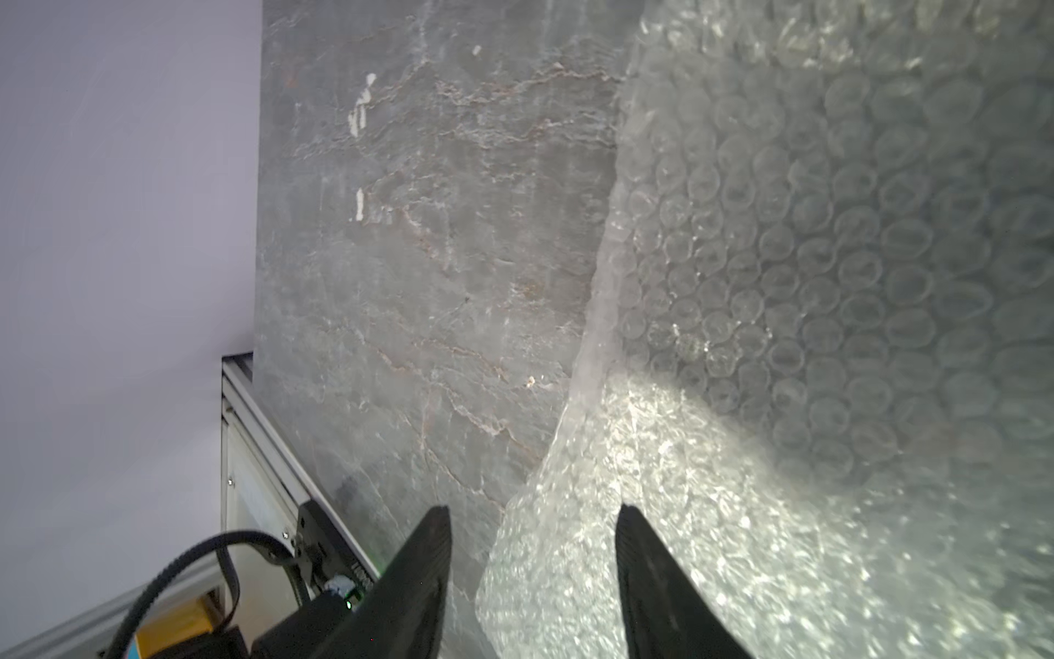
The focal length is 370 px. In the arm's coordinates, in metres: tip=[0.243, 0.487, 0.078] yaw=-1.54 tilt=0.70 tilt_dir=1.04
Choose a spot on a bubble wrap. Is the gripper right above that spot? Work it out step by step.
Bubble wrap: pixel (810, 401)
Where the gripper would land: (623, 446)
Offset right in the image: about 0.057 m
Offset up in the image: about 0.027 m
Image right, in the arm's axes = (cos(yaw), sin(yaw)) = (cos(-1.54), sin(-1.54)) = (0.031, -1.000)
Image up, in the arm's axes = (-sin(yaw), cos(yaw)) = (1.000, 0.031)
Move = offset right * image right + offset up * image up = 0.057 * (0.031, -1.000) + 0.027 * (1.000, 0.031) = (0.029, -0.056) m
Goal = tip + move = (0.243, 0.487) + (0.029, -0.056) = (0.272, 0.431) m
Distance to move = sqrt(0.029^2 + (-0.056)^2) = 0.063 m
Lined up (within 0.02 m)? 0.063 >= 0.02, so no
